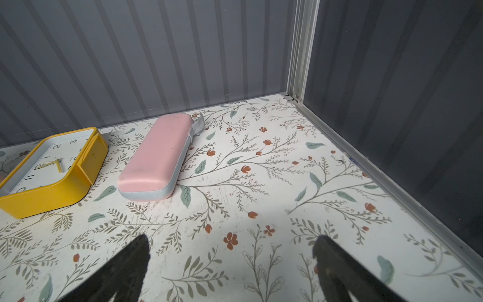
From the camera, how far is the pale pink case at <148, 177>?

8.8 in.

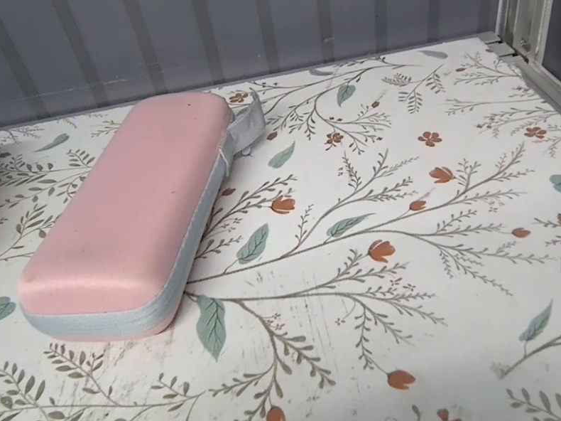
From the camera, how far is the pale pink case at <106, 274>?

8.8 in.

